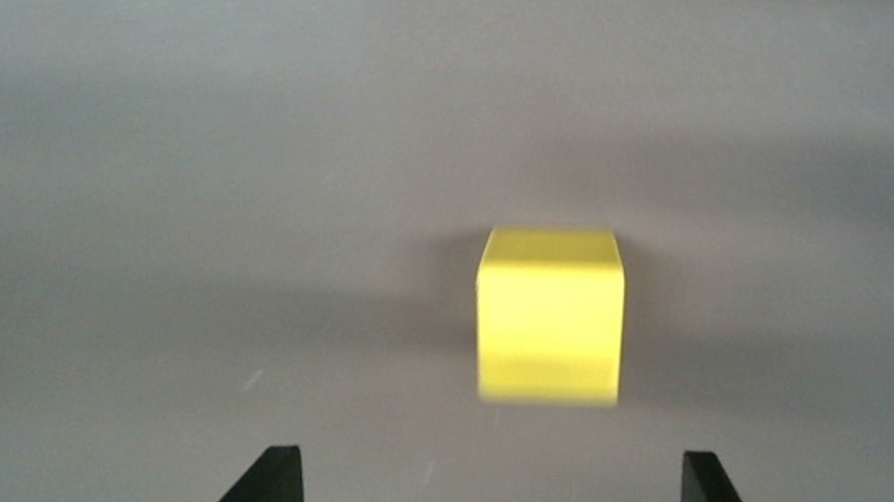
- To point directly at the yellow block at pixel x=549, y=282, which way does the arm need to shift in the wrist camera view, upward or downward? Return JSON.
- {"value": "up"}
- Determine whether the yellow block at pixel x=549, y=282 is positioned to the right of the gripper in the frame. Return JSON.
- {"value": true}
